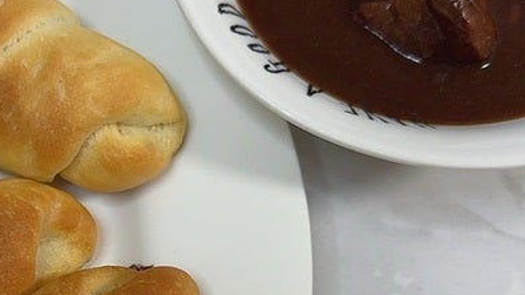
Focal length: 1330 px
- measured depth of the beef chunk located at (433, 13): 344 mm
